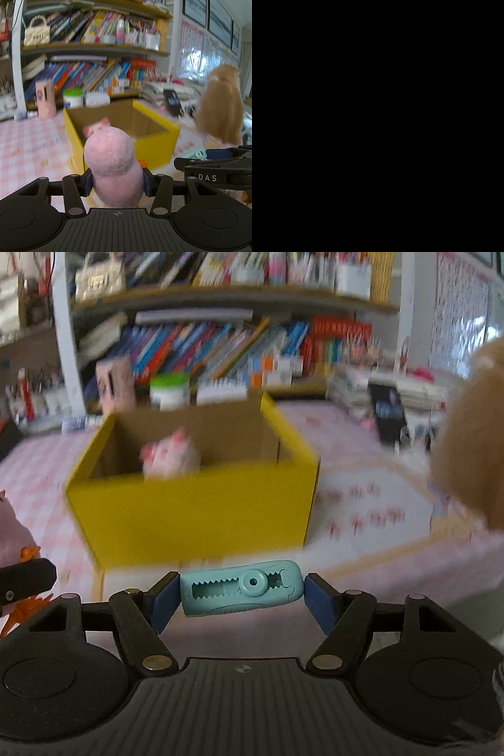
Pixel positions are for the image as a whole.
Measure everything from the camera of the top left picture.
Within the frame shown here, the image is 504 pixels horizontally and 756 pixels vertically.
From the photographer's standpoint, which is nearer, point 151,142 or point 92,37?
point 151,142

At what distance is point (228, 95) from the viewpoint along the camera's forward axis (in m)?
0.490

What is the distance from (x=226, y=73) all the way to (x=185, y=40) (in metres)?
1.044

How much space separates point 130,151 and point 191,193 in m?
0.054

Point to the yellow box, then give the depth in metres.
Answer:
(154, 151), 0.326 metres

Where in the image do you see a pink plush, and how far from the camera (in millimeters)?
(114,164), 102 millimeters

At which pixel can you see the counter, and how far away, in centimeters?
[11,147], 37.3 centimeters

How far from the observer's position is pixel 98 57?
2.429 feet

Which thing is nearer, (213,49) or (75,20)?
(75,20)

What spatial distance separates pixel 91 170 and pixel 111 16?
2.855 ft

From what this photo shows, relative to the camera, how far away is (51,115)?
579 mm

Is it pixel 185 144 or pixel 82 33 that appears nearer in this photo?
pixel 185 144

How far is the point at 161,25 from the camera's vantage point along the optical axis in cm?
80.4

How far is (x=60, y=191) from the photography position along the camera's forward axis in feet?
0.281

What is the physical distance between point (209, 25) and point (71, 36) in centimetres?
189.3

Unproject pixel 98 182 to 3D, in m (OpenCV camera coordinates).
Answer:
(-0.021, 0.045, 0.108)

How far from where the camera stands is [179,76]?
1.497 meters

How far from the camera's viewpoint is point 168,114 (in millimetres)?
740

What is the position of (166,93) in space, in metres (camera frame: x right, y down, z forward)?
(0.215, -0.174, 0.735)

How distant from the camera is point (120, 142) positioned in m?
0.105
